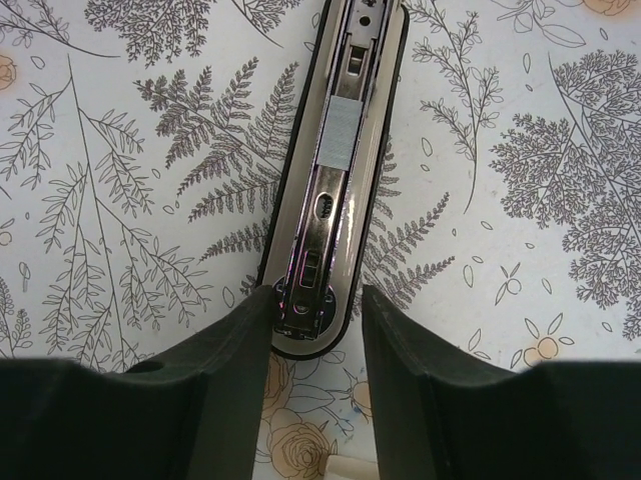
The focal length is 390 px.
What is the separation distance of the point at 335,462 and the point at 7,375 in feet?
0.537

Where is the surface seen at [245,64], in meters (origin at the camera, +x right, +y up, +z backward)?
(-0.033, 0.079, -0.172)

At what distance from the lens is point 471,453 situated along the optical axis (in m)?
0.049

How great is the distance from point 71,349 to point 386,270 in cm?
14.2

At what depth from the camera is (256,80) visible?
0.172 metres

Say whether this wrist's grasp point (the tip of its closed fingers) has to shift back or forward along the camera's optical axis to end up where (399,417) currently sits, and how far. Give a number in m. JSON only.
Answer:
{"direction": "back", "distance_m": 0.072}

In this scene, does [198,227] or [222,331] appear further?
[198,227]

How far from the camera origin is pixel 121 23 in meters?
0.171

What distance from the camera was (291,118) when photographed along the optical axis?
0.565ft

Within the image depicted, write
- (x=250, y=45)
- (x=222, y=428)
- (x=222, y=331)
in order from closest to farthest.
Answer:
(x=222, y=428) → (x=222, y=331) → (x=250, y=45)

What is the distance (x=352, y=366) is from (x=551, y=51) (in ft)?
0.545

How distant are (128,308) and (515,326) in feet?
0.558

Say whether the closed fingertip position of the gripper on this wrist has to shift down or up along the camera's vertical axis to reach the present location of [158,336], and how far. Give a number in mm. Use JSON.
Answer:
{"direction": "down", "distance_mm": 21}

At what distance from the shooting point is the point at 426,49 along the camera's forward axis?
17.3 cm

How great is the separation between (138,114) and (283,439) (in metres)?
0.156

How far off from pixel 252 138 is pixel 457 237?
0.100m

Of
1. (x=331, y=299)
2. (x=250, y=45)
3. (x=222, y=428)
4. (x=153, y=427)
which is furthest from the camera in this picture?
(x=250, y=45)

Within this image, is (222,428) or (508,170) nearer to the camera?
(222,428)

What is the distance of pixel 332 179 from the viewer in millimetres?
149

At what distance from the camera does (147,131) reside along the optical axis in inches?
6.74

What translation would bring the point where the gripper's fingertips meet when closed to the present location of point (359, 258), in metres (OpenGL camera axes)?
(0.017, 0.013, -0.009)

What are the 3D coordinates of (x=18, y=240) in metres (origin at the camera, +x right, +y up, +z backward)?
(-0.132, 0.002, -0.170)

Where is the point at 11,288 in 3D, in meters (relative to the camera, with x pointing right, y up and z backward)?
(-0.135, -0.019, -0.170)

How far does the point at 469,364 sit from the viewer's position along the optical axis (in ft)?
0.249

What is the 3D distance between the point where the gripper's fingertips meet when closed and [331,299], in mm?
6

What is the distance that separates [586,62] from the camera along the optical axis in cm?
17.4

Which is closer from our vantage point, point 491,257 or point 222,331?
point 222,331
